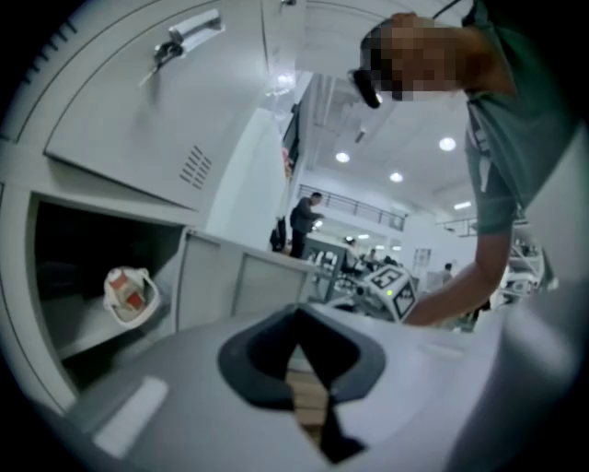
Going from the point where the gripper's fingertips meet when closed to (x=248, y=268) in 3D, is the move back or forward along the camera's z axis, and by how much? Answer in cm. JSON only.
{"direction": "forward", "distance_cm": 9.2}

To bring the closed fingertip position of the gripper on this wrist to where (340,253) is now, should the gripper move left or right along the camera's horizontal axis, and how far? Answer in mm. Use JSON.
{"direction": "right", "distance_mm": 406}

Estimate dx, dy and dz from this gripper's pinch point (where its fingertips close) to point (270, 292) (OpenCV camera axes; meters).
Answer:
(-0.047, 0.030, 0.089)

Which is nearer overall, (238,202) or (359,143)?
(238,202)

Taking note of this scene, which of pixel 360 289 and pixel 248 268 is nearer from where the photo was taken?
pixel 248 268

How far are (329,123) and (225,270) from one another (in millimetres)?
5608

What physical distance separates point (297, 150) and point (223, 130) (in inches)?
238.94

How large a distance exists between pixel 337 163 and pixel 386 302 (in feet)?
23.878

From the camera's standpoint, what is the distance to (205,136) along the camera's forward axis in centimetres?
18.3

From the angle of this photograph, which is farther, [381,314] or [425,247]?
[425,247]

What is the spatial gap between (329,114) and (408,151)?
10.384 ft

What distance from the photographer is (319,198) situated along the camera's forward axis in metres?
2.415

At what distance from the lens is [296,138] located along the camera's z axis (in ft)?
15.001

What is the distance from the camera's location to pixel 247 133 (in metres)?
0.295

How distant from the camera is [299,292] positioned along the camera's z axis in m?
0.192

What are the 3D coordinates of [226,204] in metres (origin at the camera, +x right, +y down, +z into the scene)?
(-0.166, -0.080, 0.310)

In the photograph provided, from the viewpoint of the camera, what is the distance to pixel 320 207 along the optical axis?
6391mm

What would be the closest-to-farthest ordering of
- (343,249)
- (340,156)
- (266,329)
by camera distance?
(266,329)
(343,249)
(340,156)

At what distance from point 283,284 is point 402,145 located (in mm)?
6148

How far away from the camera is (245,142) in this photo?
0.298m

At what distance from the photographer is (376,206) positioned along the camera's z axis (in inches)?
235.47

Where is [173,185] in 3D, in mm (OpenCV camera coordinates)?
(-180, -76, 159)

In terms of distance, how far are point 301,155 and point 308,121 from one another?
73.93 inches

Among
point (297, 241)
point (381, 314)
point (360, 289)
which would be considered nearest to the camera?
point (381, 314)

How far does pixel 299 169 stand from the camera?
561.3 centimetres

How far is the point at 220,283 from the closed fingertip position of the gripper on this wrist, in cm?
16.4

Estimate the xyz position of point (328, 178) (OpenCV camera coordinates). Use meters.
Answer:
(1.558, -2.846, 6.328)
